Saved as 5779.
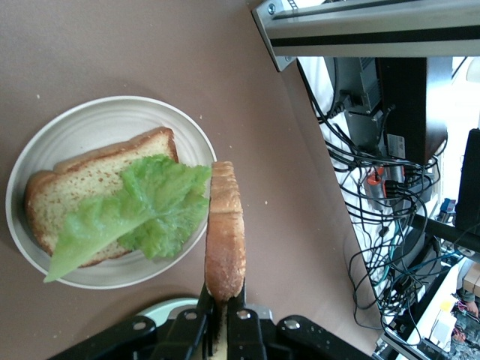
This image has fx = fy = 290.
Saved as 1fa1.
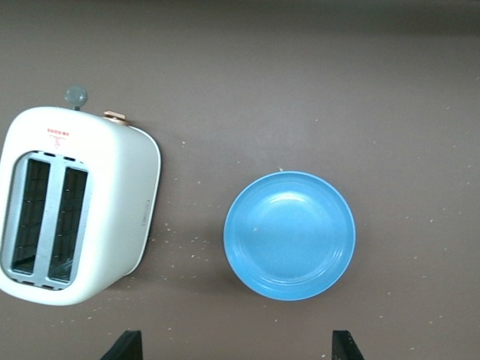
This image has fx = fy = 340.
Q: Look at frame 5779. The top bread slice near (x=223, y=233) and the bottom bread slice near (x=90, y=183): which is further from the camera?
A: the bottom bread slice
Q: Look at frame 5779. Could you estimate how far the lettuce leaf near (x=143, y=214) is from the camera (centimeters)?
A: approx. 26.6 centimeters
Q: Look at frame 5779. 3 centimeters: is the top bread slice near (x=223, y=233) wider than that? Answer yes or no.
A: no
